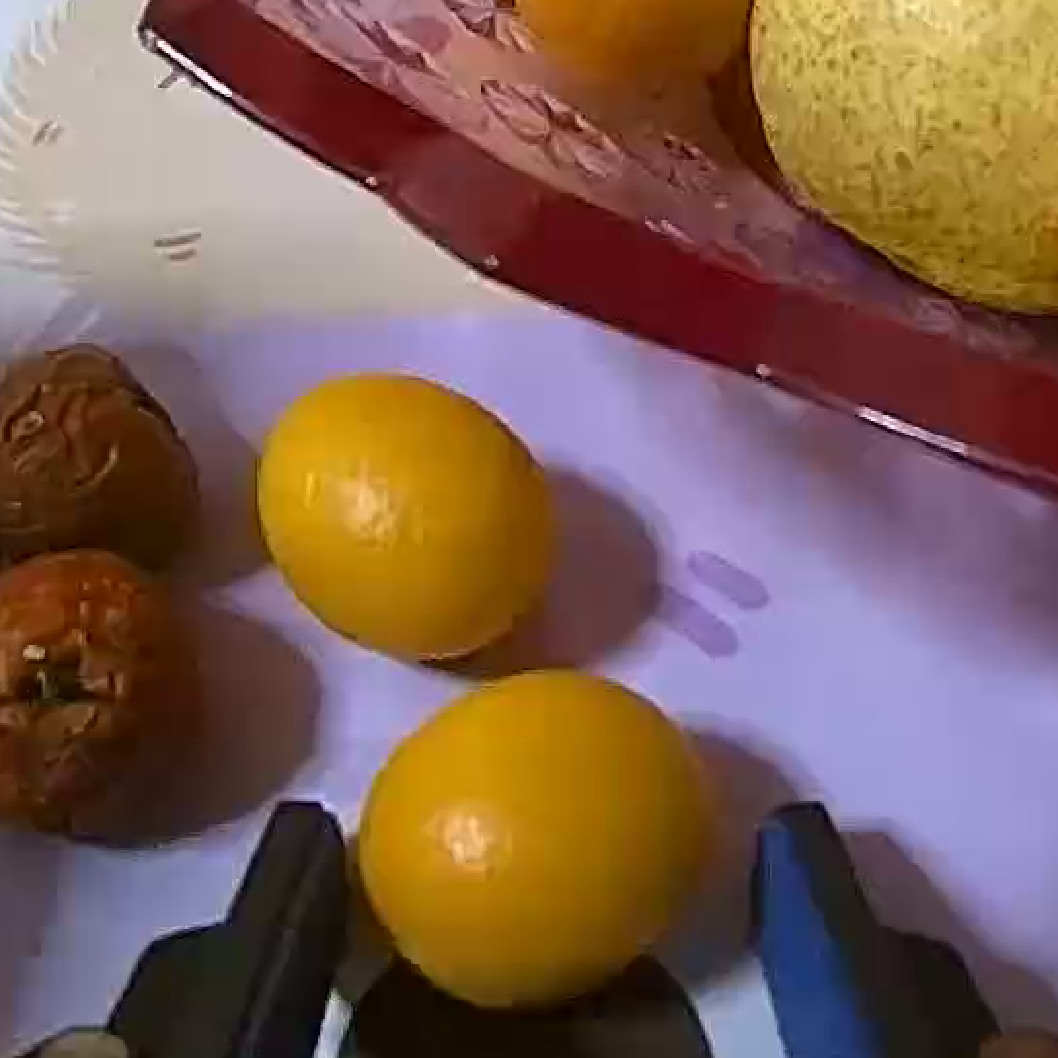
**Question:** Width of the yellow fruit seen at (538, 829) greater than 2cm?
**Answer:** Yes

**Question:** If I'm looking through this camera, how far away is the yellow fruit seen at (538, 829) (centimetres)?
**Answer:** About 10.6cm

